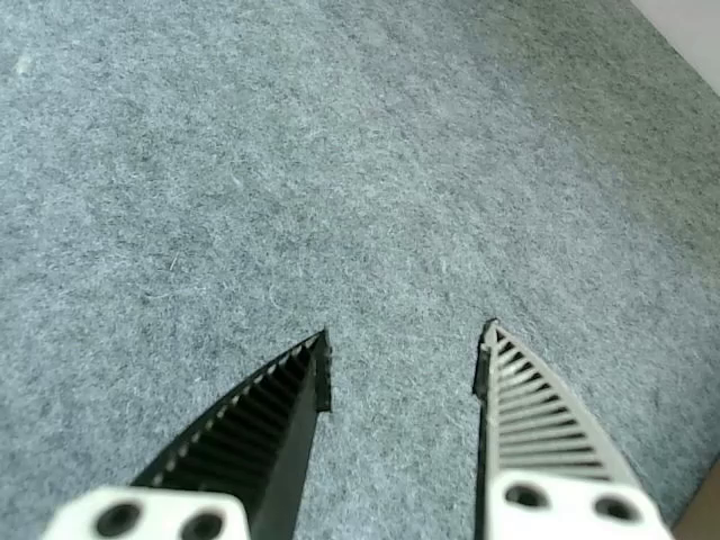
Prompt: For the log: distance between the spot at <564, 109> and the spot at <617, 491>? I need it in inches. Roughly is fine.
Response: 12

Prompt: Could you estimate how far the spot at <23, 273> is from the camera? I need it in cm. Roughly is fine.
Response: 19

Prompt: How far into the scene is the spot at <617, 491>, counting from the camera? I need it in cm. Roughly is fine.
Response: 8

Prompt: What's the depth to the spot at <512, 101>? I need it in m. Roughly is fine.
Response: 0.32

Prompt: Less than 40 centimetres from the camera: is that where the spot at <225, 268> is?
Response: Yes.

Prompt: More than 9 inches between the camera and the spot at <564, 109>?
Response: Yes.

